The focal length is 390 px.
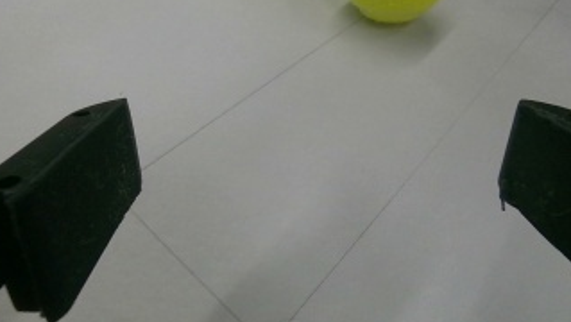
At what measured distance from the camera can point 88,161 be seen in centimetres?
7.5

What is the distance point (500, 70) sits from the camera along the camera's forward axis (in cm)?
23.2

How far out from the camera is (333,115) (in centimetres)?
20.1

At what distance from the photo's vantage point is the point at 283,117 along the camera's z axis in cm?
19.9

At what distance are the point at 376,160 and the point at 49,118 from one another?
159 mm

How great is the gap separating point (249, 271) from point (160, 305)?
0.109ft

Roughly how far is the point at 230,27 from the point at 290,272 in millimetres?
164

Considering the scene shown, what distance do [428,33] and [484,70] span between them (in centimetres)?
4.5

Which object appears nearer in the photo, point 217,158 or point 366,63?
point 217,158

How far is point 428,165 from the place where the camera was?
0.184 m

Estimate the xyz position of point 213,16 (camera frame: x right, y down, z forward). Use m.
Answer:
(-0.047, -0.094, 0.252)

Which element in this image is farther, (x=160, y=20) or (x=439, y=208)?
(x=160, y=20)

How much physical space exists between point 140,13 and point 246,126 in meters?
0.121

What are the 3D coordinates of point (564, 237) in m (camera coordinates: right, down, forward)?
(0.054, 0.015, 0.074)

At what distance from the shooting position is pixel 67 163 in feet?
0.227

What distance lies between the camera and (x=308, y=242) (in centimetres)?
15.6

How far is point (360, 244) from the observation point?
157 millimetres

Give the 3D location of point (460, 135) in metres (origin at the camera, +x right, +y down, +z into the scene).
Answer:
(0.091, -0.013, 0.198)

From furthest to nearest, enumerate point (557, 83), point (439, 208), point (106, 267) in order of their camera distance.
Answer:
point (557, 83) → point (439, 208) → point (106, 267)

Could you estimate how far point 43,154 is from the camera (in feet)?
0.225

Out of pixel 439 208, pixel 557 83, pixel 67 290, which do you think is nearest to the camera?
pixel 67 290

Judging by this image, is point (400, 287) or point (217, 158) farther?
point (217, 158)

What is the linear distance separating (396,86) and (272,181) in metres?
0.096
